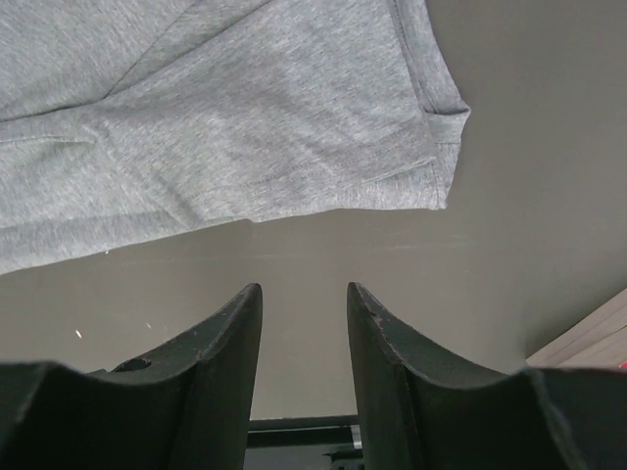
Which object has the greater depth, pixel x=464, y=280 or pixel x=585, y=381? Pixel x=464, y=280
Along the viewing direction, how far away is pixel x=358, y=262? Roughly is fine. 29cm
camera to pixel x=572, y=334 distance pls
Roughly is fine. 31cm
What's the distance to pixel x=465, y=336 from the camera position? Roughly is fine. 32cm
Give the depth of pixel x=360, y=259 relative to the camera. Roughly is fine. 29cm
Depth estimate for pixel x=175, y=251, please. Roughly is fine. 28cm
